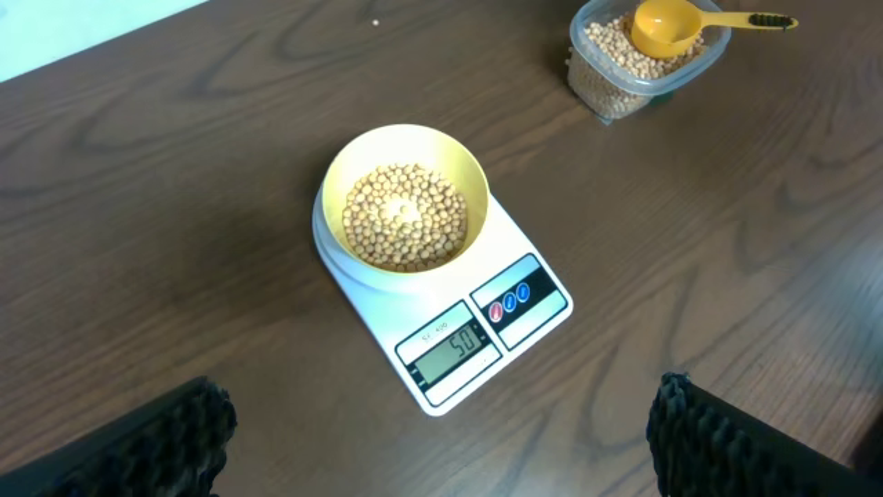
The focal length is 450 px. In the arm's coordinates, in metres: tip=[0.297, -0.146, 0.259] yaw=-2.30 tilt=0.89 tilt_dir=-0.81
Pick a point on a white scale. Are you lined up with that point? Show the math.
White scale: at (451, 329)
Where the gripper would land, going straight down: (404, 440)
Error right in the picture: about 0.031 m
Error up in the picture: about 0.080 m
Picture right, in the arm's axes = (cos(yaw), sin(yaw)) = (cos(-2.30), sin(-2.30)) = (-0.666, -0.746)
Picture up, in the arm's axes = (-sin(yaw), cos(yaw)) = (0.746, -0.666)
Move = error right * picture right + error up * picture up = 0.031 * (-0.666, -0.746) + 0.080 * (0.746, -0.666) = (0.039, -0.076) m
Target = tip + move = (0.297, -0.146) + (0.039, -0.076) = (0.336, -0.222) m
Distance to move = sqrt(0.039^2 + (-0.076)^2) = 0.085 m
Lined up (within 0.02 m)? 0.085 >= 0.02, so no
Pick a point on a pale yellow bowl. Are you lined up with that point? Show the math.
Pale yellow bowl: at (400, 144)
Where the gripper would land, going straight down: (404, 440)
Error right in the picture: about -0.016 m
Error up in the picture: about 0.212 m
Picture right, in the arm's axes = (cos(yaw), sin(yaw)) = (cos(-2.30), sin(-2.30)) = (-0.666, -0.746)
Picture up, in the arm's axes = (-sin(yaw), cos(yaw)) = (0.746, -0.666)
Move = error right * picture right + error up * picture up = -0.016 * (-0.666, -0.746) + 0.212 * (0.746, -0.666) = (0.169, -0.129) m
Target = tip + move = (0.297, -0.146) + (0.169, -0.129) = (0.466, -0.275) m
Distance to move = sqrt(0.169^2 + (-0.129)^2) = 0.213 m
Lined up (within 0.02 m)? 0.213 >= 0.02, so no
